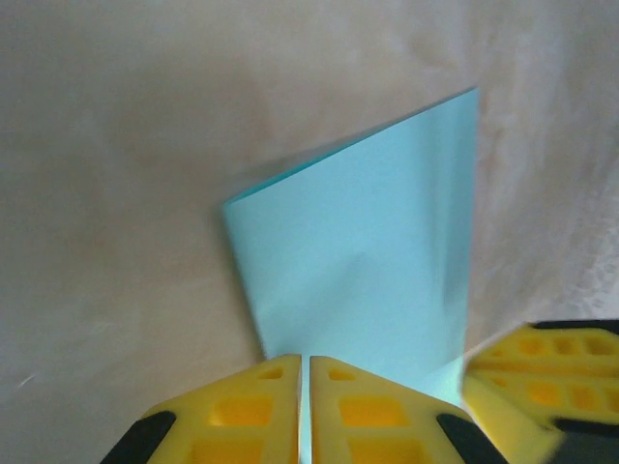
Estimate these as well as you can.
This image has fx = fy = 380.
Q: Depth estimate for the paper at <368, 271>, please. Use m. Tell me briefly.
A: Roughly 0.11 m.
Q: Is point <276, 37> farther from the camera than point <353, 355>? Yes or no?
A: no
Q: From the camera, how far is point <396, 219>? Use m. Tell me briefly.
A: Roughly 0.12 m.
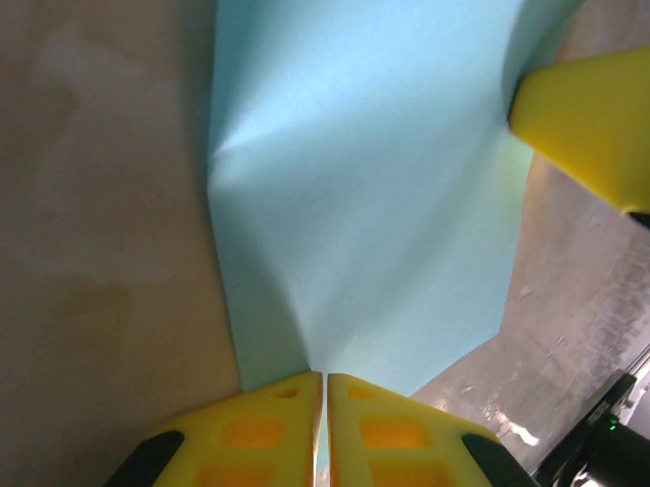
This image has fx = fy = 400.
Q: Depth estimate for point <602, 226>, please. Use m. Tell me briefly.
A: Roughly 0.18 m.
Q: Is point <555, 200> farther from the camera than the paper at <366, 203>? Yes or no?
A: yes
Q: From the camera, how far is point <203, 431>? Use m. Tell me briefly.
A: Roughly 0.06 m.
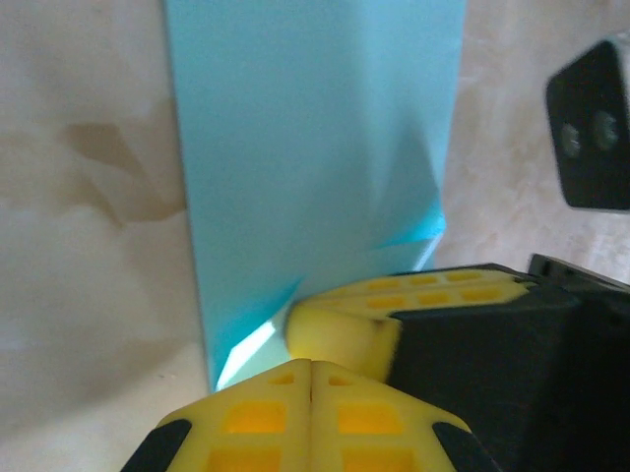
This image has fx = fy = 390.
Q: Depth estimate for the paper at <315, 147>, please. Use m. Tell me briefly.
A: Roughly 0.10 m.
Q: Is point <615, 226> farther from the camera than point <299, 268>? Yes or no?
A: yes
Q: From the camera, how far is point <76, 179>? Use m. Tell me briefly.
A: Roughly 0.07 m.
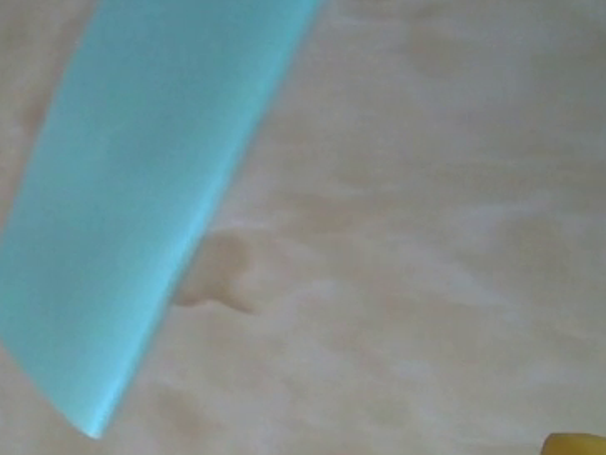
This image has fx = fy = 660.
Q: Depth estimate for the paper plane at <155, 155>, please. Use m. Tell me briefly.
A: Roughly 0.25 m.
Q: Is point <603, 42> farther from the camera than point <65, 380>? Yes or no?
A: no
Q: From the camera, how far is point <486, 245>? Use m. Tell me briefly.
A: Roughly 0.19 m.
